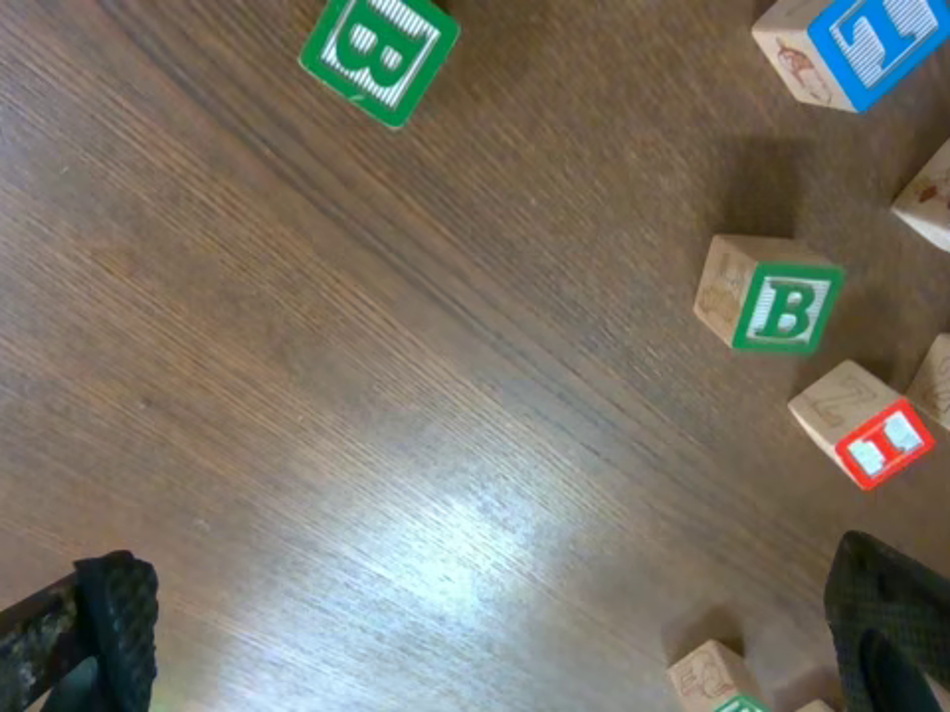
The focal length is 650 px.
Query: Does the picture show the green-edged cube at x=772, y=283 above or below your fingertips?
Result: Above.
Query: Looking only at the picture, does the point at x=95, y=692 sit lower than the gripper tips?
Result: Yes.
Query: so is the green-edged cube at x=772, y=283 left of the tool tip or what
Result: No.
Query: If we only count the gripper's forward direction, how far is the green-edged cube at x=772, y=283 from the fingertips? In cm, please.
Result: 11.6cm.
